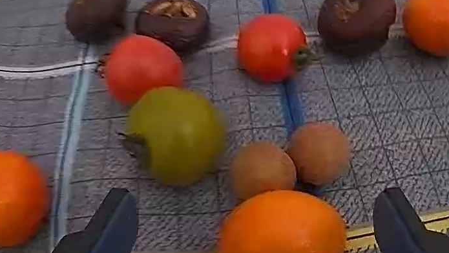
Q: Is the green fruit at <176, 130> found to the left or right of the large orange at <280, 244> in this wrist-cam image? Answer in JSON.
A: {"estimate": "left"}
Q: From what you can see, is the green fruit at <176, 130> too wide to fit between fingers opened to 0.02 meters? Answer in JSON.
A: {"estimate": true}
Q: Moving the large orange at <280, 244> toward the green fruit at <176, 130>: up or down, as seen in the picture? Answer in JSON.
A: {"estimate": "up"}
